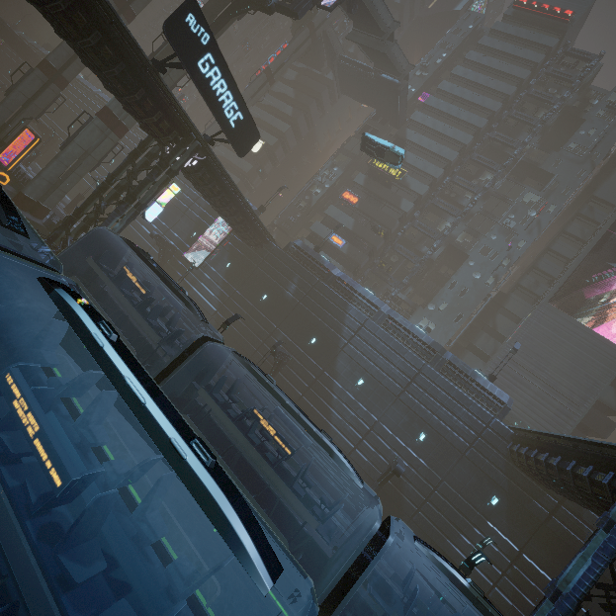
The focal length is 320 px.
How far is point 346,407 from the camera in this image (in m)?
26.0

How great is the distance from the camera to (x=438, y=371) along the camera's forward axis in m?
25.5

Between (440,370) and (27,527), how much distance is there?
25.9 m

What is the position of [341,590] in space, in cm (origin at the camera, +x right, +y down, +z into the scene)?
(93, 784, 869)

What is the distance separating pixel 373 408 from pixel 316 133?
50.6 meters

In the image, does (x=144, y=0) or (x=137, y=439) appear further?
(x=144, y=0)

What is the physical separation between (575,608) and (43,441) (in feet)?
49.8

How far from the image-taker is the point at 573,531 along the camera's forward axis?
804 inches

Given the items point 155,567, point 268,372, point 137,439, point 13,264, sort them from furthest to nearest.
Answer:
point 268,372 > point 137,439 > point 13,264 > point 155,567

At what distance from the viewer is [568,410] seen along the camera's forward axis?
3146cm

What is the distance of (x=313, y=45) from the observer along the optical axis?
4920 cm

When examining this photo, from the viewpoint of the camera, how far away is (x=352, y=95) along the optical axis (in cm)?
4718

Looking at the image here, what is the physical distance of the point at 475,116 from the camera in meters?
41.8

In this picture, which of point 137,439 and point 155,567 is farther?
point 137,439

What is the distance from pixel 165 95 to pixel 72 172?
12.9 m

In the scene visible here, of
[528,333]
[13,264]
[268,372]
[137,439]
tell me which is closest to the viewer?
[13,264]

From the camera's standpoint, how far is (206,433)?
42.0ft

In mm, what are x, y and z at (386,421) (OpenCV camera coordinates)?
(6247, 9094, 25158)

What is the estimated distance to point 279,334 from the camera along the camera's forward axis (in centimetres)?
2924

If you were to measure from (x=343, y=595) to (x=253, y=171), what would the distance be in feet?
176

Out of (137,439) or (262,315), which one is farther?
(262,315)

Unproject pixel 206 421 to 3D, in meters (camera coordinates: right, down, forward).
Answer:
(-4.00, 4.48, 12.44)

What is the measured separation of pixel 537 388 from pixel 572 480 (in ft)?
71.4
